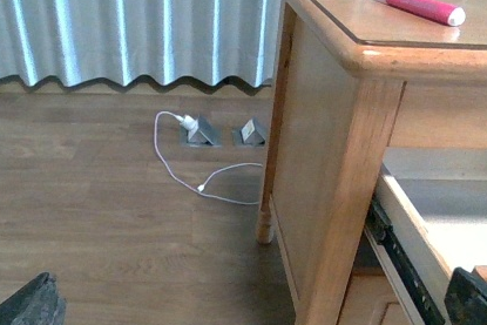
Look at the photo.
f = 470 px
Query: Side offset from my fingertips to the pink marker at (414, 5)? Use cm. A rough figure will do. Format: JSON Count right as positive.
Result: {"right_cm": 19}
